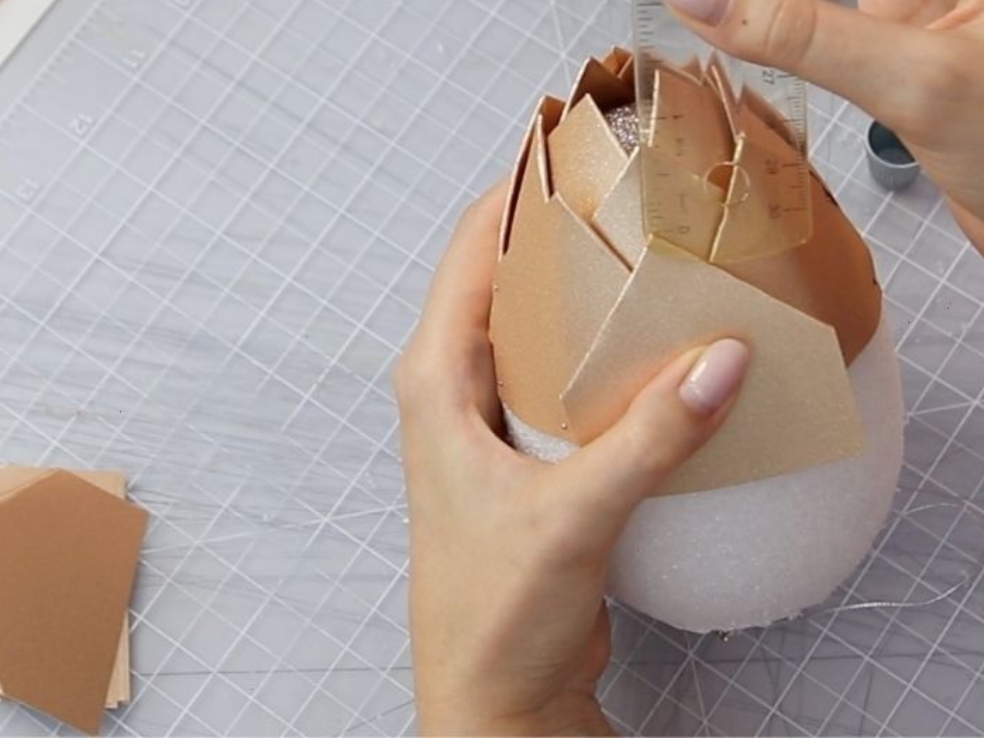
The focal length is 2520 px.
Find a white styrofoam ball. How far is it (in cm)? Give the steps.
Pixel: (760, 521)
Opposite edges: (612, 593), (900, 457)
Span in pixels = sqrt((900 - 612)^2 + (593 - 457)^2) = 318 px
Real span: about 6.6 cm
Depth = focal length * real span / span in pixels = 2520 * 6.6 / 318 = 52.3 cm
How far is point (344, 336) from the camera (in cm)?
63.6
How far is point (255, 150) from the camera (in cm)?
65.4
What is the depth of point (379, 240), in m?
0.645
